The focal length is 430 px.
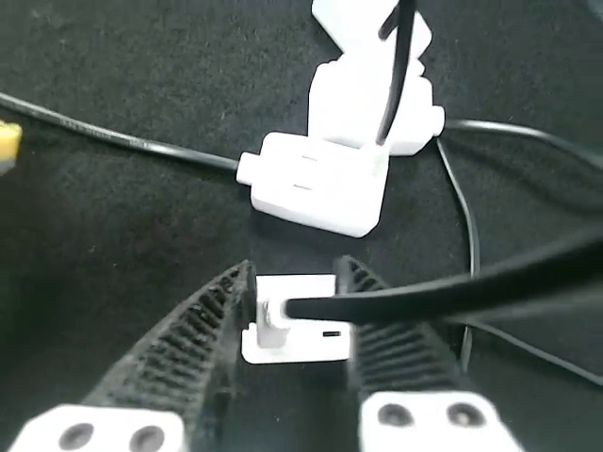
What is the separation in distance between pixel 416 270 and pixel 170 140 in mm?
113

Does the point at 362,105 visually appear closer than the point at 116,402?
No

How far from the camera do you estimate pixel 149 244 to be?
164 millimetres

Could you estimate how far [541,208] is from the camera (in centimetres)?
18.7

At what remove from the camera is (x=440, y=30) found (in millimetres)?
200

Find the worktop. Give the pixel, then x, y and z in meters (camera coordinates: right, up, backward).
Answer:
[95, 76], at (-0.082, 0.058, -0.176)

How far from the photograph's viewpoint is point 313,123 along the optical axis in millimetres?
173

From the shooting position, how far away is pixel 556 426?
168mm

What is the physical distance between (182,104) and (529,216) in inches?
6.11

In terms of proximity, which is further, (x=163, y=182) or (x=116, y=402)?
(x=163, y=182)

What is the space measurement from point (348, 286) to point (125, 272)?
89 mm

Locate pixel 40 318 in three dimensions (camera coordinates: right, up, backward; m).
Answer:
(-0.092, -0.036, -0.155)

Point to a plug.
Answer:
[271,331]

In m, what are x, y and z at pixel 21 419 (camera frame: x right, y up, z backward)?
(-0.095, -0.069, -0.147)

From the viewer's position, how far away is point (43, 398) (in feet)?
0.490

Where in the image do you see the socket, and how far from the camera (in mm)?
(316,184), 155 mm

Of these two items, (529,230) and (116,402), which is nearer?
(116,402)

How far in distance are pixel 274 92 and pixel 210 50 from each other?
3.3cm

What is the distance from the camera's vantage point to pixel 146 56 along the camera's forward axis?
181mm

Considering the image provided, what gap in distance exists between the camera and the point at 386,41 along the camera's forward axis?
13.3 centimetres
